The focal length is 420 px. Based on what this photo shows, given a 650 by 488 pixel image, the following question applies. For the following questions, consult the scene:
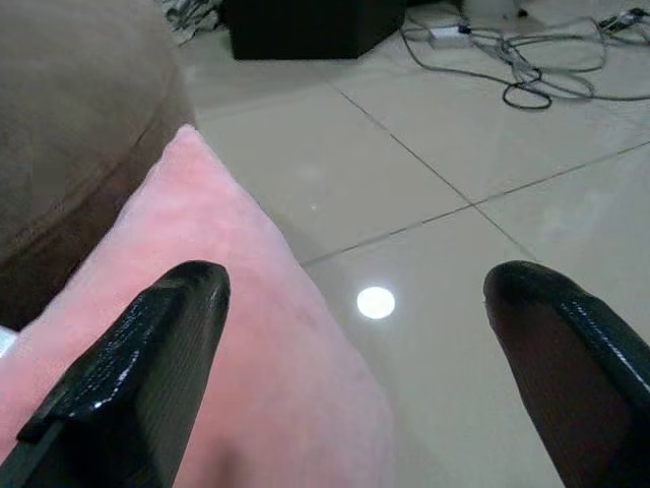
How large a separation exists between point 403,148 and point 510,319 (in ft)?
2.881

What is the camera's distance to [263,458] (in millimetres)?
218

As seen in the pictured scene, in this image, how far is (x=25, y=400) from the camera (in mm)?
163

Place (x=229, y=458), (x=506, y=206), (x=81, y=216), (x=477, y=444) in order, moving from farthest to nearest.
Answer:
(x=506, y=206) > (x=477, y=444) > (x=81, y=216) > (x=229, y=458)

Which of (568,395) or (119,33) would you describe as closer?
(568,395)

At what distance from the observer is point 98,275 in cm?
21.5

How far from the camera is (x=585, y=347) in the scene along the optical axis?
0.223ft

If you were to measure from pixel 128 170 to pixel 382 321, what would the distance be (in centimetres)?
42.2

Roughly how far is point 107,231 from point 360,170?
65.5cm

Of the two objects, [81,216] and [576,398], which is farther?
[81,216]

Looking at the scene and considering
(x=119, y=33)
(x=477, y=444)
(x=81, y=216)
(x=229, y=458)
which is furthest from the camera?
(x=477, y=444)

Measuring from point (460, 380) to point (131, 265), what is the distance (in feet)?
1.500

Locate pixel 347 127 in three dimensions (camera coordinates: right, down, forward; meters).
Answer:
(0.054, -0.277, 0.994)

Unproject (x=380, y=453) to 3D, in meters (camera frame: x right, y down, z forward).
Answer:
(0.045, 0.170, 0.338)

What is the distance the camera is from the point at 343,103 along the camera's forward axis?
108.3cm

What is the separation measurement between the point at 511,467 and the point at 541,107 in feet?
2.983

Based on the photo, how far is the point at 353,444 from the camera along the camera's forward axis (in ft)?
0.960

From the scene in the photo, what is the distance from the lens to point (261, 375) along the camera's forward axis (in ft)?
0.761

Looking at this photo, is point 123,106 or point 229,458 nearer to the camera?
point 229,458

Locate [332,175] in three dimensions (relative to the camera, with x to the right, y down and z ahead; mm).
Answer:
(16, -142, 867)

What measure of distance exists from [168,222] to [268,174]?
634 millimetres

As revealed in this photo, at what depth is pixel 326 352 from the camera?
0.303 metres

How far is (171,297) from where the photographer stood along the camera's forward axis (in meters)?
0.078
